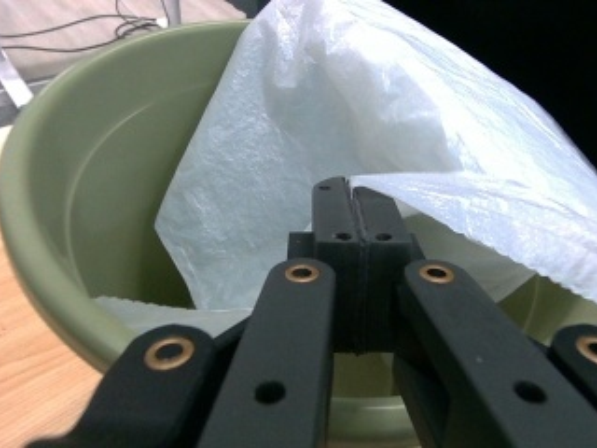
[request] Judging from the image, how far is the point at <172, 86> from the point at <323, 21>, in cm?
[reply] 8.4 centimetres
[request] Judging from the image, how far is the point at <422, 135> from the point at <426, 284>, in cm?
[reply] 8.2 centimetres
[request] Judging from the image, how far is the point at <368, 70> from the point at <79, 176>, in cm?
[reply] 12.4 centimetres
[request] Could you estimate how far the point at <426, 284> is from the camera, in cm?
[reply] 7.3 centimetres
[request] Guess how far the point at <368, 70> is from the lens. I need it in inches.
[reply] 6.3 inches
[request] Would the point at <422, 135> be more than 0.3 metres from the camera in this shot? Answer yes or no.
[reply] no
